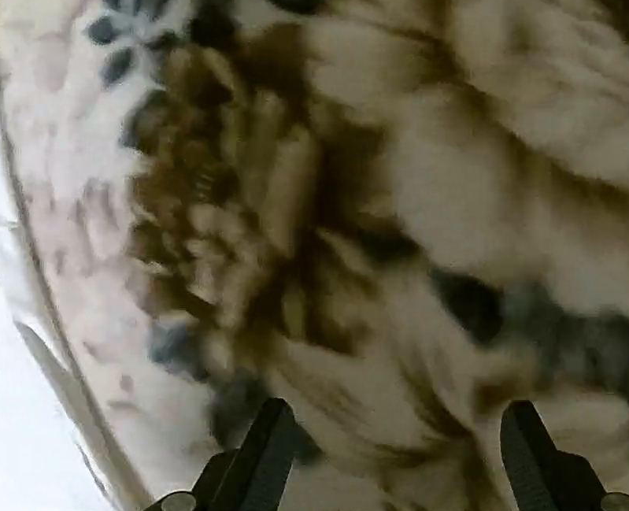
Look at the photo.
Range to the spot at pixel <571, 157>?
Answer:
Estimated at 0.16 meters.
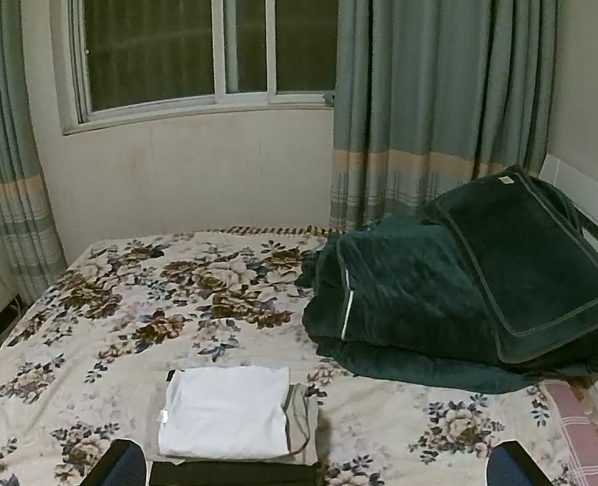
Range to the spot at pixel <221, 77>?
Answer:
Estimated at 1.70 meters.
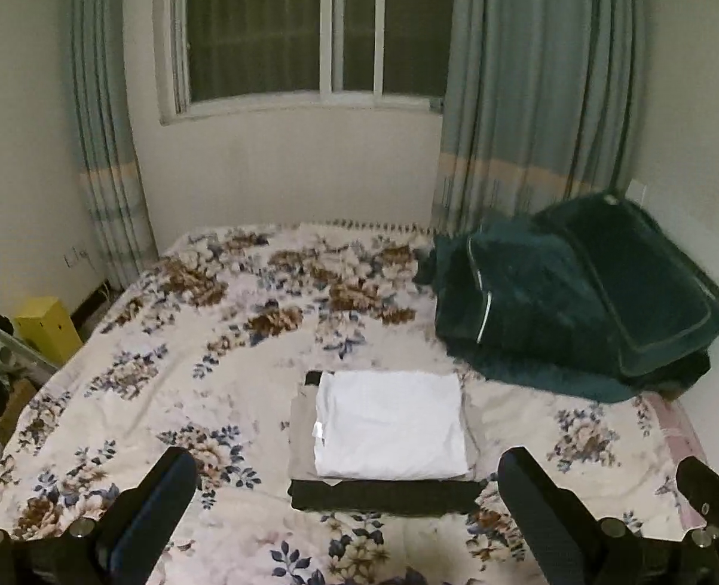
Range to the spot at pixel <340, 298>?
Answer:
Estimated at 1.06 meters.
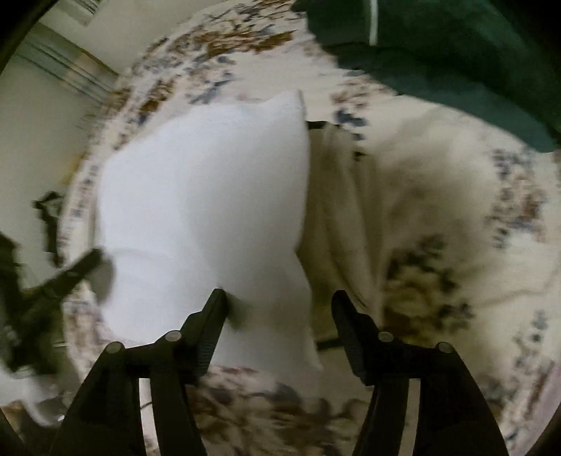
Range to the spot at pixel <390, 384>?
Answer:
Estimated at 0.05 meters.
